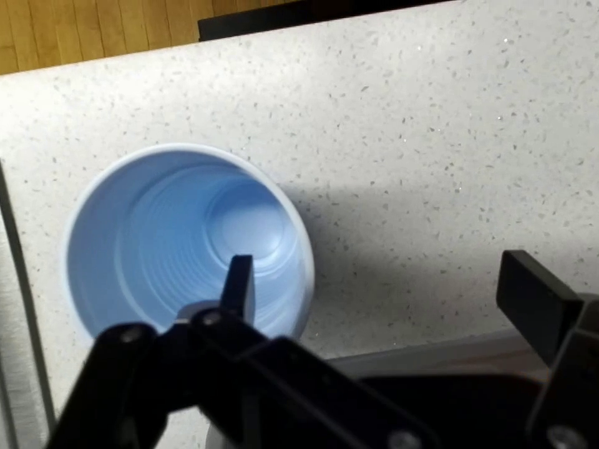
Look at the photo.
**How far does the camera sit from the blue cup located at [148, 205]?**
Maybe 199 millimeters.

**How far does the camera sit from pixel [356, 195]?**
Maybe 268 millimeters.

**How far does the camera sit from pixel [224, 179]?**
Maybe 254 millimeters.

**How far does the camera sit from pixel [22, 151]?**
Maybe 281 millimeters.

**How far does the camera sit from pixel [518, 342]?**
Maybe 255 millimeters.

**How far does the camera sit from pixel [112, 343]?**
Maybe 102 millimeters.

**Please give distance of the blue cup located at [148, 205] from pixel [518, 342].**
Around 209 millimeters, point to point.

**Along the viewing direction, how far away is pixel [596, 131]?**
The camera is 254 millimeters from pixel [596, 131].

